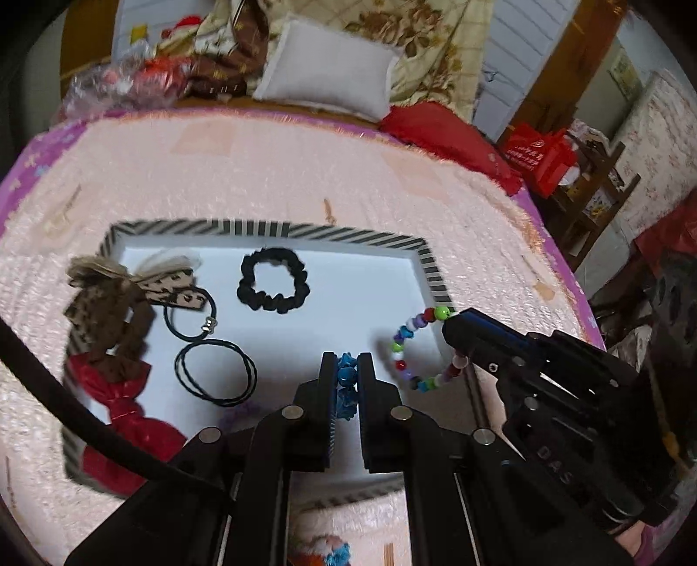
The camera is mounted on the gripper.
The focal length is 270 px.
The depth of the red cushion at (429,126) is 0.579m.
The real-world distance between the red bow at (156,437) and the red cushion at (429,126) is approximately 0.776m.
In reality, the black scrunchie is 0.059m wide.
